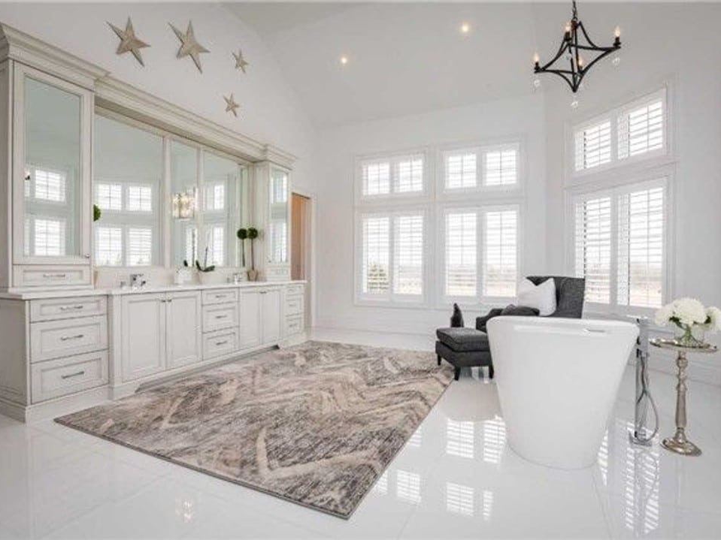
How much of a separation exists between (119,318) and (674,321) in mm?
4226

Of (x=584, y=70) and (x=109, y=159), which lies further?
(x=109, y=159)

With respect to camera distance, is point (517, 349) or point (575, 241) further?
point (575, 241)

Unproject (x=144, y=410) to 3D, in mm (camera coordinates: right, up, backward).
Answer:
(-1677, -1098, -3008)

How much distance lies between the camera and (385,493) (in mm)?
1886

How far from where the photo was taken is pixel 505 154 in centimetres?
582

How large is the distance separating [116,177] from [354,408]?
10.9 ft

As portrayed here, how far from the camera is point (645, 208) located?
13.5 feet

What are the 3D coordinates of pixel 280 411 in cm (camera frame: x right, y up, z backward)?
(-62, -111, -296)

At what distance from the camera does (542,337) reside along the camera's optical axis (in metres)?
2.03

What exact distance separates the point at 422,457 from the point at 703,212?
12.3ft

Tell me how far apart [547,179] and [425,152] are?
6.56ft

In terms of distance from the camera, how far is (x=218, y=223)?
199 inches

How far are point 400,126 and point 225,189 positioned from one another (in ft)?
10.5

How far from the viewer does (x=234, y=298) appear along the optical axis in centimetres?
455

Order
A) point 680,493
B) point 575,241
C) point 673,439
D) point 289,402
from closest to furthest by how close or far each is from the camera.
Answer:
point 680,493 → point 673,439 → point 289,402 → point 575,241

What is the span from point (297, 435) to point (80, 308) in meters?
2.08

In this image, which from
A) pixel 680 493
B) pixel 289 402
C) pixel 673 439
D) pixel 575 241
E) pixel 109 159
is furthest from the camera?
pixel 575 241

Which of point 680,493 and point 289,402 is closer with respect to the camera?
point 680,493

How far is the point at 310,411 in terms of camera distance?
295 centimetres

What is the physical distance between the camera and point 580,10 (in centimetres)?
434

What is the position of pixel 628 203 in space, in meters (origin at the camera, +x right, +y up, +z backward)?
(3.17, 0.78, -4.29)

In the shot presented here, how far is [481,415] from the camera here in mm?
2853
